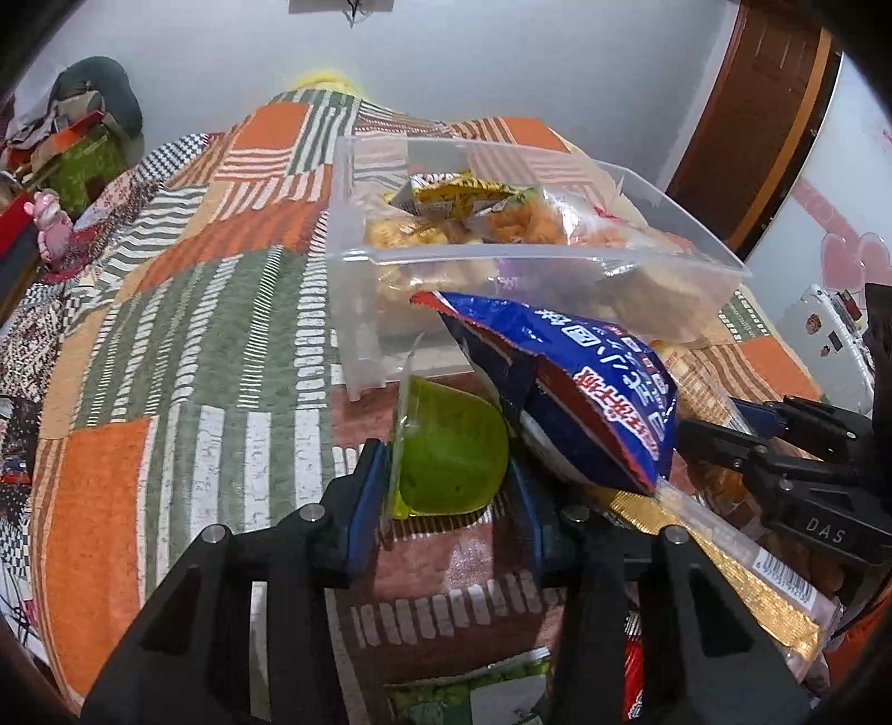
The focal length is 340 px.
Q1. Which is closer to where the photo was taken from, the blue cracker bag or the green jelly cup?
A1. blue cracker bag

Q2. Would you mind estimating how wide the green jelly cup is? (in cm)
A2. 3.5

